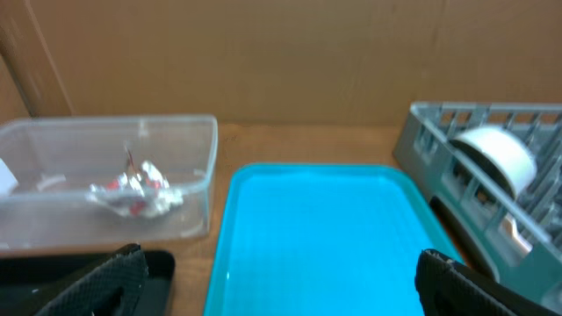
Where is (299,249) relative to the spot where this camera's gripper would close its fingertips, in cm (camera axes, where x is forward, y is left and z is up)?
(27.8, -2.3, -8.5)

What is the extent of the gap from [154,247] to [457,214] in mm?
408

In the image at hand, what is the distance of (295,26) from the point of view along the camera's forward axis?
1.856 feet

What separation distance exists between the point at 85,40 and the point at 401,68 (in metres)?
0.662

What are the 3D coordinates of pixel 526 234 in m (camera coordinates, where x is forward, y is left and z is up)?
(0.292, -0.253, -0.079)

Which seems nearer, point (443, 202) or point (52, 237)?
point (52, 237)

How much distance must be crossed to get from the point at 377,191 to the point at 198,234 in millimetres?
291

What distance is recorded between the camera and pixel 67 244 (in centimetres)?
36.1

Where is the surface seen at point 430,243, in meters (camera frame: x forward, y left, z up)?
(0.389, -0.204, -0.116)

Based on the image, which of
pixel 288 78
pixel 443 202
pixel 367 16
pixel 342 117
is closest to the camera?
pixel 443 202

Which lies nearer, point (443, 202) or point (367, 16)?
point (443, 202)

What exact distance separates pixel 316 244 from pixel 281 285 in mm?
77

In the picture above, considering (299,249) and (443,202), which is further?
(443,202)

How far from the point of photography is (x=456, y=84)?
63.7 centimetres

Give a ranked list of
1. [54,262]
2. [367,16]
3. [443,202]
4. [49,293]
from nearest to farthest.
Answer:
[49,293]
[54,262]
[443,202]
[367,16]

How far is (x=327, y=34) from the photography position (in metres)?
0.575

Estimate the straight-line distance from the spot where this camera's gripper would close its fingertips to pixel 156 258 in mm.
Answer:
277

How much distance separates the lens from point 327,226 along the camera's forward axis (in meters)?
0.409

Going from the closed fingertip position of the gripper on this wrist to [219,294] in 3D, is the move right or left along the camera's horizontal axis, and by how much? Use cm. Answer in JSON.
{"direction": "left", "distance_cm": 6.9}

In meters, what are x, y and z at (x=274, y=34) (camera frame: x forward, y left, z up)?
(0.573, 0.015, 0.250)

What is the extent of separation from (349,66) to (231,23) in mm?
260

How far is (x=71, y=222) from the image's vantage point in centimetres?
33.7

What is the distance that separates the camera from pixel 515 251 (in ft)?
0.993

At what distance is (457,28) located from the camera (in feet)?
1.879

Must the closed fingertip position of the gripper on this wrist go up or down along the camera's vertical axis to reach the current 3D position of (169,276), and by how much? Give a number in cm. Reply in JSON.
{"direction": "down", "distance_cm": 10.2}

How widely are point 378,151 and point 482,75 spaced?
0.300 m

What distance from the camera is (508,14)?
0.560 metres
